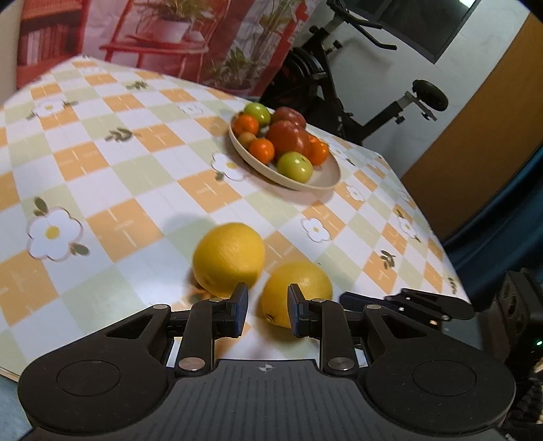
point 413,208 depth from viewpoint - 54.3 cm
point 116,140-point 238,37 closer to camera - point 116,140
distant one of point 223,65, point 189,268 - point 223,65
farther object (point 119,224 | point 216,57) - point 216,57
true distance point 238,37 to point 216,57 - 13.6 cm
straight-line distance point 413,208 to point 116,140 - 61.5 cm
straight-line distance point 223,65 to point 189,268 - 107.5 cm
